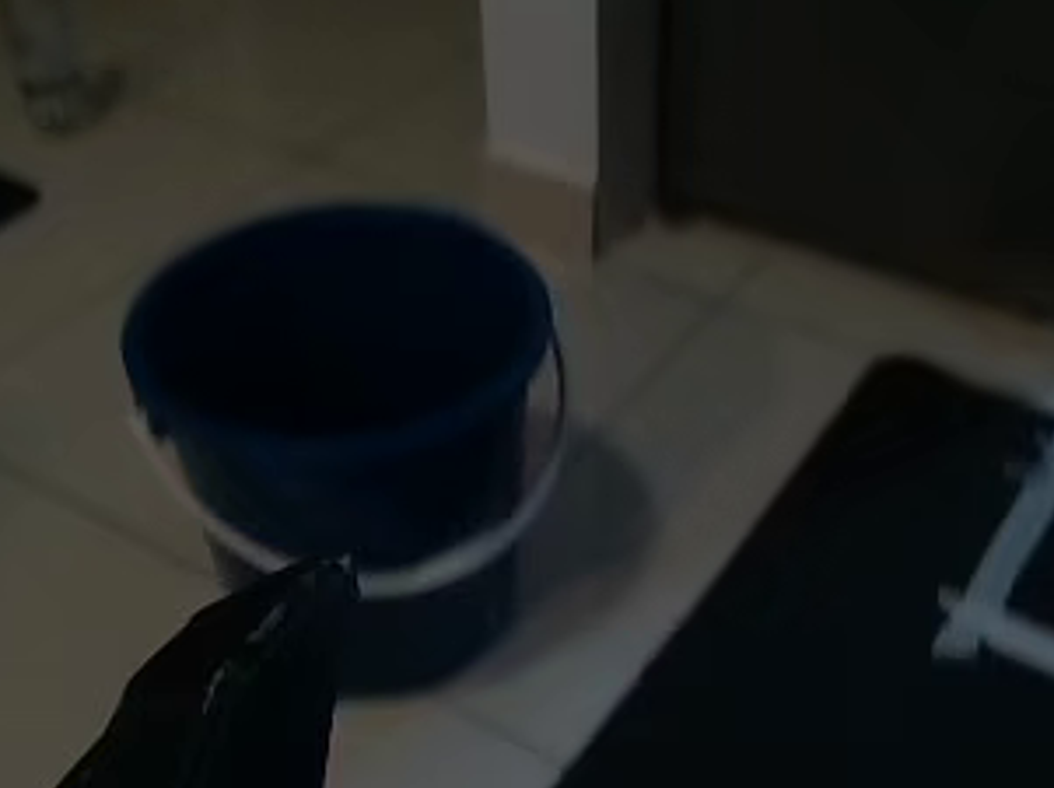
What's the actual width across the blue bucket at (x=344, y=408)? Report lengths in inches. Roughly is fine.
9

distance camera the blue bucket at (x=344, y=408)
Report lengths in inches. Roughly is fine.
40

